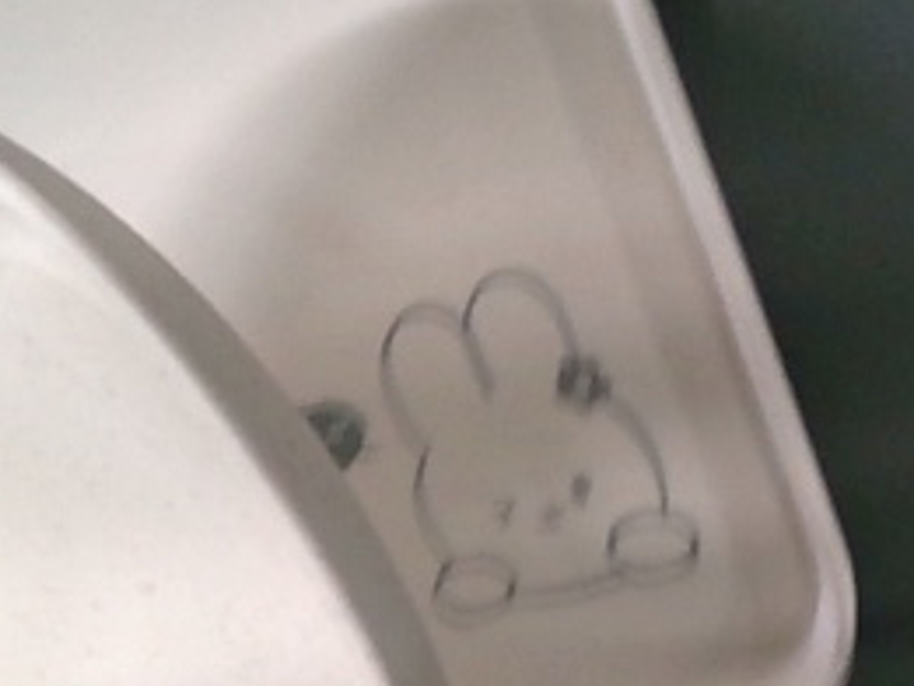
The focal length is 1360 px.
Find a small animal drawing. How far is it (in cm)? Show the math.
Pixel: (537, 491)
Edge pixels: (496, 275), (573, 595)
Size in pixels = √((573 − 496)² + (595 − 275)²) = 329 px
Actual size ≈ 6.2 cm
Depth = focal length × actual size / size in pixels = 1360 × 6.2 / 329 = 25.6 cm
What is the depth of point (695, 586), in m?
0.250
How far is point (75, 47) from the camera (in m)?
0.258
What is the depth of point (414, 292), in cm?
25.0
